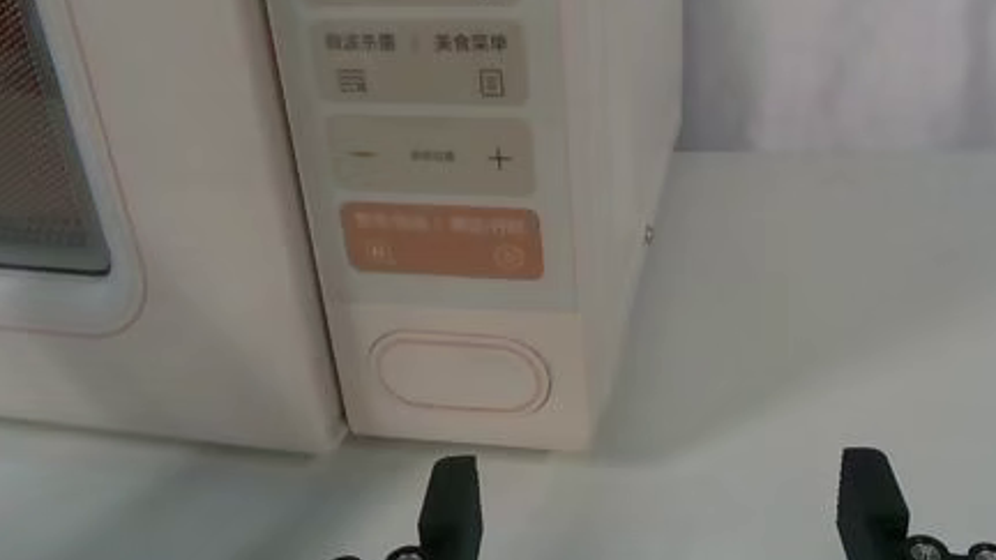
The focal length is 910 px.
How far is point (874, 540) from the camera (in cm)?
15.2
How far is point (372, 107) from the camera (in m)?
0.243
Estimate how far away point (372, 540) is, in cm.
27.2
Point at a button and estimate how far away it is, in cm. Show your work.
Position in the image: (462, 372)
Opposite edges: (373, 366), (550, 377)
Size in the image = sqrt((550 - 373)^2 + (377 - 366)^2) = 177 px
Real size ≈ 5.6 cm
Distance = focal length * real size / size in the image = 910 * 5.6 / 177 = 28.8 cm
